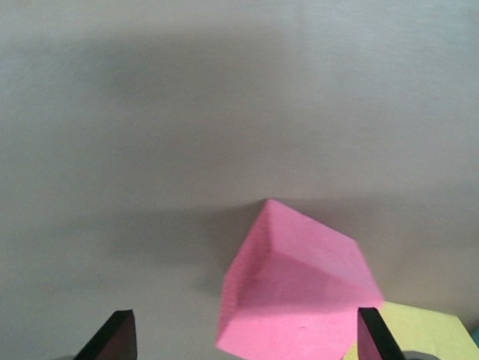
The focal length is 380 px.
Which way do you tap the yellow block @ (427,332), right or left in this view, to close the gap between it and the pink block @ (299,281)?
left
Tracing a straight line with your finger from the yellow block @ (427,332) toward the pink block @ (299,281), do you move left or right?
left
